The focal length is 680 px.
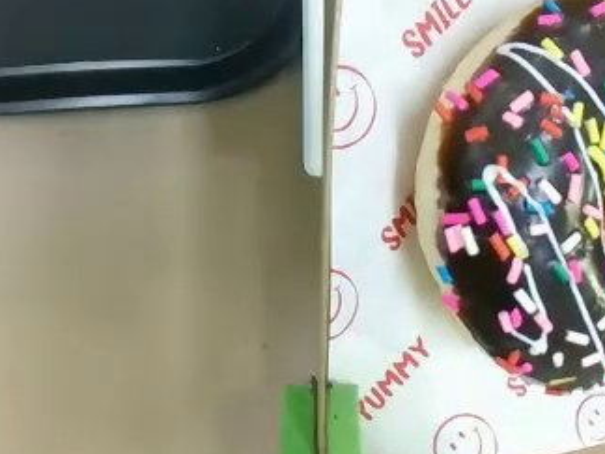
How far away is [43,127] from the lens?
0.210m

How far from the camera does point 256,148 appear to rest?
227 mm

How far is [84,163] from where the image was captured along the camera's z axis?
21.5cm

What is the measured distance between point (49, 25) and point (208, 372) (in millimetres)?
133

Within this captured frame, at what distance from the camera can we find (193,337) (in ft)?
0.775

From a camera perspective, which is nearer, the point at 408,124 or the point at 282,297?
the point at 408,124

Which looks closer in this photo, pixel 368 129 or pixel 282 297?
pixel 368 129

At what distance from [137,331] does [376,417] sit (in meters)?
0.091

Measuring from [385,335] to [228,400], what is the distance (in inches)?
3.10

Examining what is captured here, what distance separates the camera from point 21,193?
0.212 meters

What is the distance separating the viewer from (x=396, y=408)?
19.2cm

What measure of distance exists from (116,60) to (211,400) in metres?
0.124

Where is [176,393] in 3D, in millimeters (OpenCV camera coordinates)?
(-45, 60, 239)

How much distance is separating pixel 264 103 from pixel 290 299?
69 millimetres

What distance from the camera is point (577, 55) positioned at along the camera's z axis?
168 millimetres

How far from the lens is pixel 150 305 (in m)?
0.231

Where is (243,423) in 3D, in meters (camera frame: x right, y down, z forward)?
(-0.022, 0.073, 0.245)

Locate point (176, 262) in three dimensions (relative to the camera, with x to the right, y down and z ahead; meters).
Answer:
(-0.043, 0.012, 0.230)

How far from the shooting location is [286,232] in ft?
0.771

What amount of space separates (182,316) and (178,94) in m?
0.077

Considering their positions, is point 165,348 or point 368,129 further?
point 165,348
